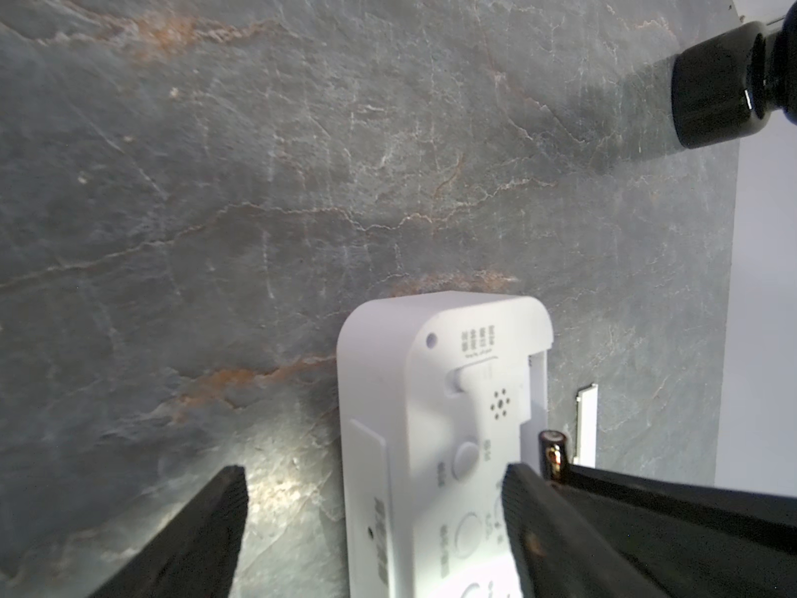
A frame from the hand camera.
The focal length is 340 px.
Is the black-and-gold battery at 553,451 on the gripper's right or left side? Right.
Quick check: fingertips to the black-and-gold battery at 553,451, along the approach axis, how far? 1.4 centimeters.
